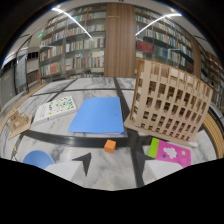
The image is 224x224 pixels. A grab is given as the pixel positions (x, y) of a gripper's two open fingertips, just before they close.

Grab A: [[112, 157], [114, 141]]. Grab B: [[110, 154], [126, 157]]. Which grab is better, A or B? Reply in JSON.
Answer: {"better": "A", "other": "finger_hits_object"}

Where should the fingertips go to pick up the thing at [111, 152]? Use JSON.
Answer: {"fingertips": [[103, 145], [117, 150]]}

